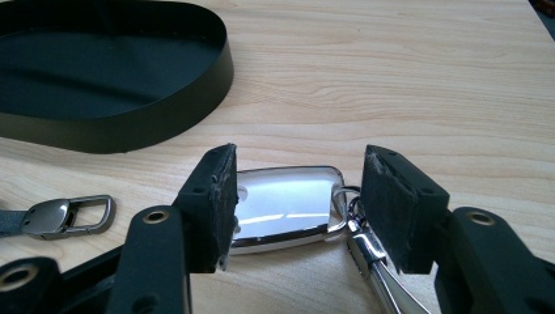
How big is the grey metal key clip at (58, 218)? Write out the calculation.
Physical size ≈ 4.5 cm
Edges: (22, 222), (114, 213)
Apparent size = √((114 − 22)² + (222 − 213)²) = 92 px
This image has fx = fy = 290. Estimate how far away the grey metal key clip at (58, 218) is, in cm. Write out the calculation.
Depth = focal length × physical size / apparent size = 290 × 4.5 / 92 = 14.2 cm
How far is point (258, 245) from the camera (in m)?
0.124
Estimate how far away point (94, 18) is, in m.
0.282
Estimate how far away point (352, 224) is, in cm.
12.7
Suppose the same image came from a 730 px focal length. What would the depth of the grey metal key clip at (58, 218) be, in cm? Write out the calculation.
Depth = focal length × physical size / apparent size = 730 × 4.5 / 92 = 35.7 cm
